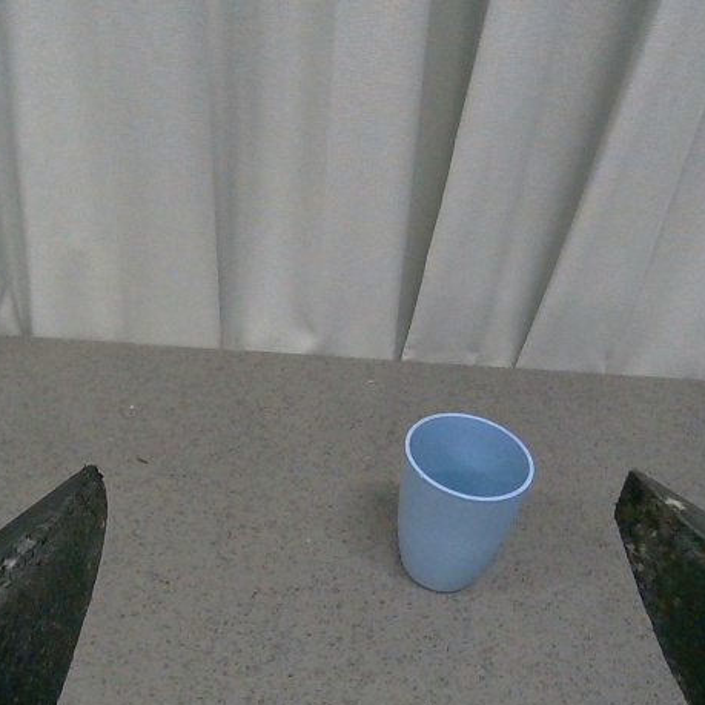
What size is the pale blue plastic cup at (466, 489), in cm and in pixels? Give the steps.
Physical size: about 11.7 cm
Edges: (455, 591), (474, 417)
Apparent size = sqrt((474 - 455)^2 + (591 - 417)^2) = 175 px
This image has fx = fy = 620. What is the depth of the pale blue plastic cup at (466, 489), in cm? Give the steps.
Depth = focal length * physical size / apparent size = 620 * 11.7 / 175 = 41.5 cm
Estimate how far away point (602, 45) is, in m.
0.508
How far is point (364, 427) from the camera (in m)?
0.564
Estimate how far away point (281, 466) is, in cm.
51.4
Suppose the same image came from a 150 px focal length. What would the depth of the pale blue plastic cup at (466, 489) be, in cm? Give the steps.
Depth = focal length * physical size / apparent size = 150 * 11.7 / 175 = 10.0 cm
